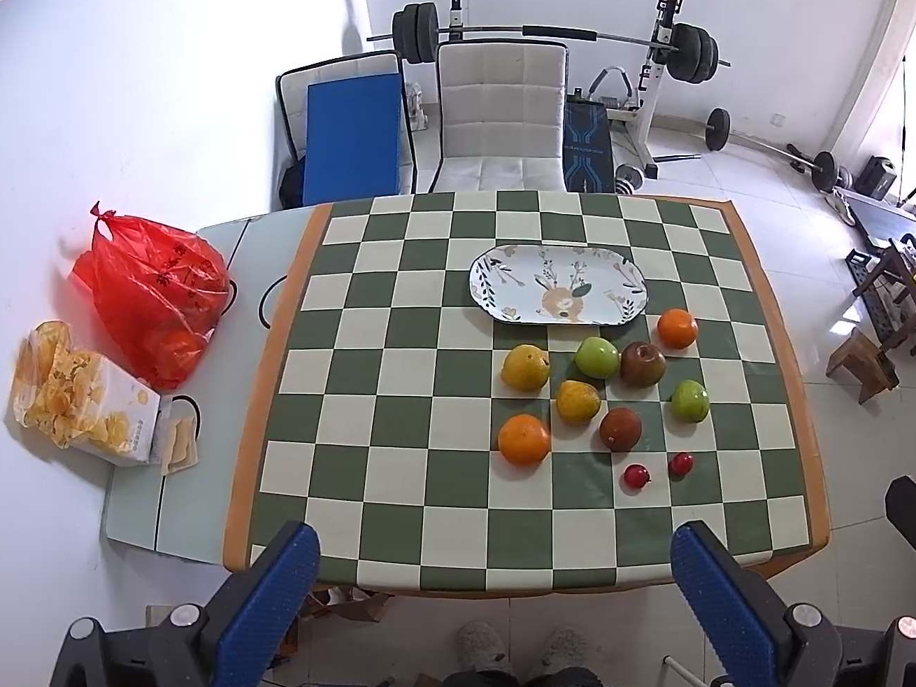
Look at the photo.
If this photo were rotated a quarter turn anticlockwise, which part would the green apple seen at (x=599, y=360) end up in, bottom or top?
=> top
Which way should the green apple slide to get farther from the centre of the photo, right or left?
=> right
